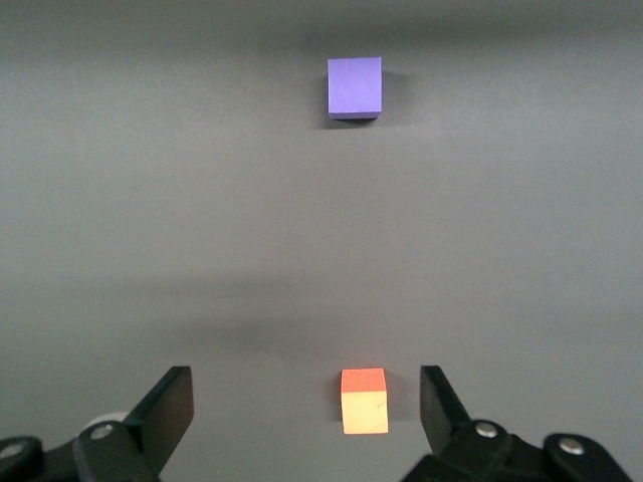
<question>How far is point (49, 114) from where the picture was taken in centimetres? A rough figure will do. Reply in plain English.</question>
<answer>Estimated at 53 centimetres.</answer>
<question>Measure the straight-line distance from point (469, 210) to point (211, 304). Use centimetres. A rough figure will do. Reply in plain English.</question>
<answer>Somewhere around 38 centimetres.</answer>
<question>What distance is there between point (397, 105) and point (325, 352) in centimetres? A rough figure will do. Reply in plain English.</question>
<answer>My estimate is 35 centimetres.</answer>
<question>Not the pixel distance, the real one: how far is point (49, 114) from point (565, 185) in centimetres? A rough figure will do. Reply in plain English.</question>
<answer>My estimate is 70 centimetres.</answer>
<question>depth from camera for point (211, 304)
Use centimetres. A rough figure will do. Reply in plain English.</question>
<answer>I'd estimate 56 centimetres.</answer>
<question>Tell me the distance from the camera to point (565, 185). Use centimetres. A rough figure will do. Reply in plain English.</question>
<answer>Point (565, 185) sits about 50 centimetres away.</answer>
